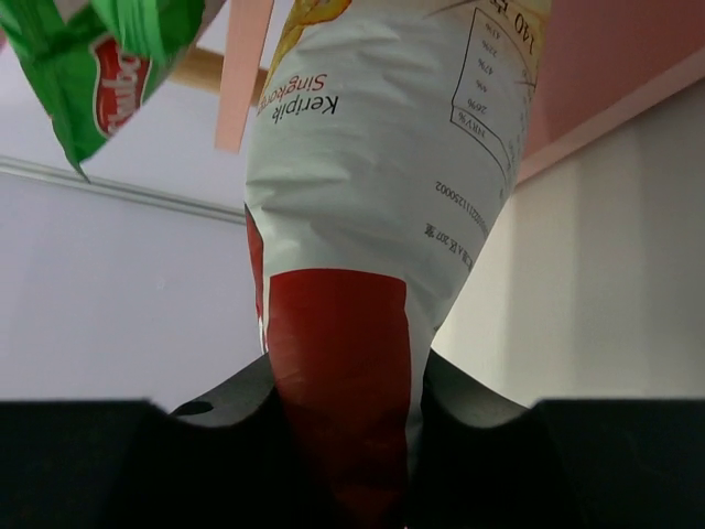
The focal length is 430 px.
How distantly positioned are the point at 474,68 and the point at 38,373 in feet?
3.289

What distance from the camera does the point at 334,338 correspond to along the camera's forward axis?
81mm

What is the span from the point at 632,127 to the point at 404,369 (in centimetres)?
20.1

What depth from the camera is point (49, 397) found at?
821mm

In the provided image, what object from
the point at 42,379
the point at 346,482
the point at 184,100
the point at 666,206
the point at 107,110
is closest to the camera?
the point at 346,482

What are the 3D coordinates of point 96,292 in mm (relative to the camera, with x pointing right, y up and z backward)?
(-545, -49, -895)

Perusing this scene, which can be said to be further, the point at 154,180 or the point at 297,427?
the point at 154,180

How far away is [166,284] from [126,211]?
191mm

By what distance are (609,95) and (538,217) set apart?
0.083 meters

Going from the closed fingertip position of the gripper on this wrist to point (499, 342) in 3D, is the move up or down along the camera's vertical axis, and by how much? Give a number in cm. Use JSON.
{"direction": "down", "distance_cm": 2.7}

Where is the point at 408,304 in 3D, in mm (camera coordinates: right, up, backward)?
(10, -7, -85)

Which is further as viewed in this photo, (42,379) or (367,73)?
(42,379)

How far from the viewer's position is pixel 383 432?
81mm

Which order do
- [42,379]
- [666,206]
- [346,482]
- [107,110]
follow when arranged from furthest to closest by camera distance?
[42,379]
[107,110]
[666,206]
[346,482]

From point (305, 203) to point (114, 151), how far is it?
0.885 meters

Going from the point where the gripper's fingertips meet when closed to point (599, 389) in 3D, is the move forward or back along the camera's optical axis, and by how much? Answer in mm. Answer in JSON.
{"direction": "forward", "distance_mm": 53}

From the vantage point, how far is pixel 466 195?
94mm

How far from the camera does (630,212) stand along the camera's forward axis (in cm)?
20.4

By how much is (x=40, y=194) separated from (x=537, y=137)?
1.021 m

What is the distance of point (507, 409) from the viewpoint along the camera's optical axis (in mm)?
73

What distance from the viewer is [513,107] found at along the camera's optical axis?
10.3cm

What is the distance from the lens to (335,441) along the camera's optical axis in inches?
3.15

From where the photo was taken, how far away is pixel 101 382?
85.9 cm

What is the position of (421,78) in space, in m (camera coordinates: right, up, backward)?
(0.014, 0.040, -0.091)

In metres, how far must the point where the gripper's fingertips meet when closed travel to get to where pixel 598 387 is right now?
0.133

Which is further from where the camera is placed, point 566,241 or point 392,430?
point 566,241

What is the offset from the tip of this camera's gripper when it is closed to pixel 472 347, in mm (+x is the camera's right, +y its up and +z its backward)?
(83, -36, -153)
